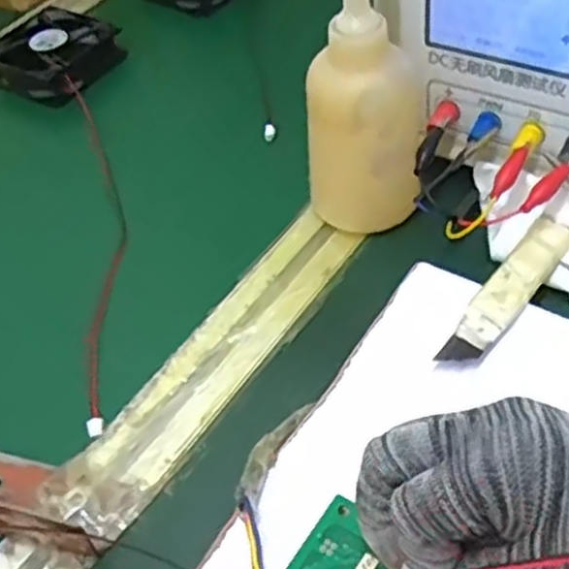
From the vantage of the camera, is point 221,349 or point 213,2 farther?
point 213,2

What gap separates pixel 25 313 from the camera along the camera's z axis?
0.59m

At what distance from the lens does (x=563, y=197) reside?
40.6cm

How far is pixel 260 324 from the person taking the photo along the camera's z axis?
41.0 cm

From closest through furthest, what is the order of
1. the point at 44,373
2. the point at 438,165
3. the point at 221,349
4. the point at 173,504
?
1. the point at 173,504
2. the point at 221,349
3. the point at 438,165
4. the point at 44,373

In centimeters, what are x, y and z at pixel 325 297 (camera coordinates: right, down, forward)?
(2.2, 0.7, 41.4)

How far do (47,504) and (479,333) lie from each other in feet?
0.69

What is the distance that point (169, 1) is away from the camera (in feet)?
2.14

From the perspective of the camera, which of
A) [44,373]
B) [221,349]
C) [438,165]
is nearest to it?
[221,349]

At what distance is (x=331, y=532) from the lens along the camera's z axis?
1.011 feet

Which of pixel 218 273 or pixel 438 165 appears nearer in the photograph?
pixel 438 165

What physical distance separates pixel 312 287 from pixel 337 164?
0.07m

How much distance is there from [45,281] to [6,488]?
0.27 m

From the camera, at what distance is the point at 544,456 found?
0.24 m

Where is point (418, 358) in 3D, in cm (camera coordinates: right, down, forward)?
(6.2, 3.4, 35.6)

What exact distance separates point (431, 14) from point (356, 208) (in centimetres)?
10.9

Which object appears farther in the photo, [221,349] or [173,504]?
[221,349]

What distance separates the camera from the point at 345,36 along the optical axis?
1.234 ft

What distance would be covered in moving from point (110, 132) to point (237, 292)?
248mm

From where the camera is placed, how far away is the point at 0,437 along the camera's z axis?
54.9cm

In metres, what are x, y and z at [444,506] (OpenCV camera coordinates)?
(0.052, 0.072, 0.247)

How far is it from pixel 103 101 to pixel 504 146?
1.070 feet

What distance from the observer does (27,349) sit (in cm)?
58.1
